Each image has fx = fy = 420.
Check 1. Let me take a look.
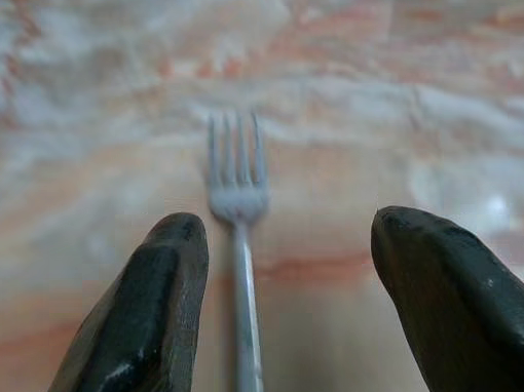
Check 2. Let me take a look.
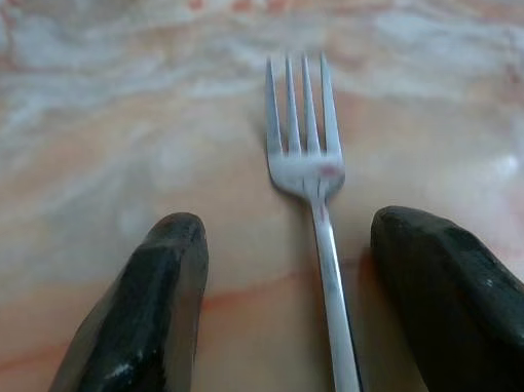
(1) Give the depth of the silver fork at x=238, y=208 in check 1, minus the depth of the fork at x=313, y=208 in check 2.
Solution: 0.041 m.
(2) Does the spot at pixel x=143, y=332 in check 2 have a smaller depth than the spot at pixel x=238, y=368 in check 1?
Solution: Yes.
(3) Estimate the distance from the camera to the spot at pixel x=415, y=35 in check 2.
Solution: 0.184 m.
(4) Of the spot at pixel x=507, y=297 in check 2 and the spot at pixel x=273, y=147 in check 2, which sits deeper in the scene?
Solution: The spot at pixel x=273, y=147 in check 2.
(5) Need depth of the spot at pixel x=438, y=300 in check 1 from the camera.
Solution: 0.072 m.
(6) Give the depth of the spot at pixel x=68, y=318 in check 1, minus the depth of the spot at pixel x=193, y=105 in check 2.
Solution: -0.027 m.
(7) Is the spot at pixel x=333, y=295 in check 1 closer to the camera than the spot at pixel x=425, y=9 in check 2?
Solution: Yes.
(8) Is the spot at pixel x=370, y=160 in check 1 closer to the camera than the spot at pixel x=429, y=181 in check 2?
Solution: No.
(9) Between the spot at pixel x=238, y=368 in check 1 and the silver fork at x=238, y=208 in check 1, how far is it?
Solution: 0.062 m.
